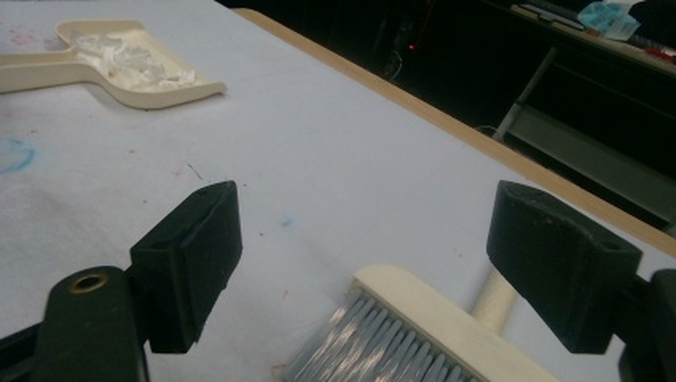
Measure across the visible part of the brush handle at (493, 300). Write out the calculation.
Physical size ≈ 2.3 cm
Edges: (481, 294), (510, 308)
Size in the image = √((510 − 481)² + (308 − 294)²) = 32 px
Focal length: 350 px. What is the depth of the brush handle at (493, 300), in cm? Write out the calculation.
Distance from the camera = focal length × physical size / size in the image = 350 × 2.3 / 32 = 25.2 cm
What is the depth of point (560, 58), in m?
1.365
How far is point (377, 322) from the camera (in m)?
0.197
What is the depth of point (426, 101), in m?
1.941
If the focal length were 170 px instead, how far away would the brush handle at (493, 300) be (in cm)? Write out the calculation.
Distance from the camera = focal length × physical size / size in the image = 170 × 2.3 / 32 = 12.2 cm
